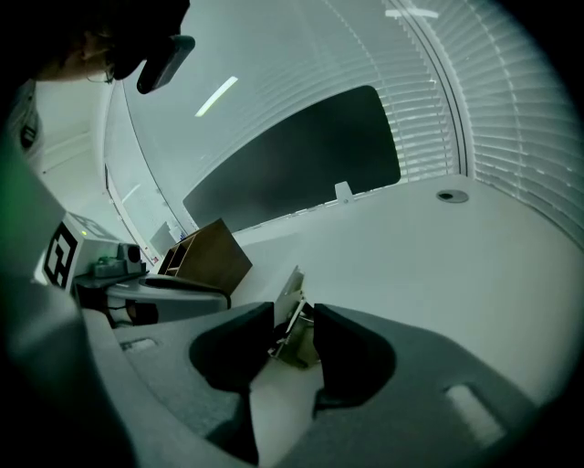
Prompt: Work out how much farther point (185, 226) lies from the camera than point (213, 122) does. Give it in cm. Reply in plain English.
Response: The additional distance from the camera to point (185, 226), beyond point (213, 122), is 32 centimetres.

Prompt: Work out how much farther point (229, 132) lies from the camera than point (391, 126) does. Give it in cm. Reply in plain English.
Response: The additional distance from the camera to point (229, 132), beyond point (391, 126), is 10 centimetres.

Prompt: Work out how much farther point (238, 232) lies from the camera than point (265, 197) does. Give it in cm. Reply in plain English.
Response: The additional distance from the camera to point (238, 232), beyond point (265, 197), is 10 centimetres.

